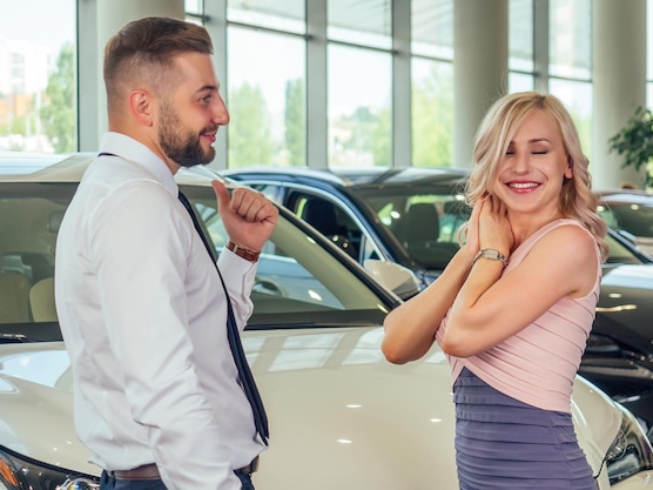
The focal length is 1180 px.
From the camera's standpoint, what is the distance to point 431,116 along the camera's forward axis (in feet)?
66.2

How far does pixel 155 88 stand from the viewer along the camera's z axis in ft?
6.49

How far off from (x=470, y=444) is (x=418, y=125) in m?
17.7

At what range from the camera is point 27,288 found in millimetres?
3521

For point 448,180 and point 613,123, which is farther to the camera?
point 613,123

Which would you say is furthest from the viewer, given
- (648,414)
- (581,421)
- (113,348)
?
(648,414)

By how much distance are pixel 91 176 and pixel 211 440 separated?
0.50m

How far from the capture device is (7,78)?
13512mm

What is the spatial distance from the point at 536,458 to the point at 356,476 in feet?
1.47

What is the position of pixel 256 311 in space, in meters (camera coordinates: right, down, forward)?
(-0.22, 0.21, 3.70)

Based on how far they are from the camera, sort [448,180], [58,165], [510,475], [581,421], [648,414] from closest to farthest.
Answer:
1. [510,475]
2. [581,421]
3. [58,165]
4. [648,414]
5. [448,180]

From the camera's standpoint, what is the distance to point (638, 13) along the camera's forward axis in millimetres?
21428

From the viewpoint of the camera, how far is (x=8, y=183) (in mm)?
3673

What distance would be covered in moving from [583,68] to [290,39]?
358 inches

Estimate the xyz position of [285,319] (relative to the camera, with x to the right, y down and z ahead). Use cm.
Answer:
(-12, 23, 361)

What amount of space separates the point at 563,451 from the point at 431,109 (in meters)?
18.2

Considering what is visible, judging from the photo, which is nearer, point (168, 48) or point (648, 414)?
point (168, 48)

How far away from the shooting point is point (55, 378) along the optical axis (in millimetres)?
2806

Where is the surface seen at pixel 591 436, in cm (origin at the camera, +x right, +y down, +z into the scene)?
(69, 50, 305)

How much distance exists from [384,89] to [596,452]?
53.4 feet

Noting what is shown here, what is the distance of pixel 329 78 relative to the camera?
17.8 meters

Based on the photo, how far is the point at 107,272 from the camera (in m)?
1.81

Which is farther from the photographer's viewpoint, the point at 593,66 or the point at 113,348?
the point at 593,66
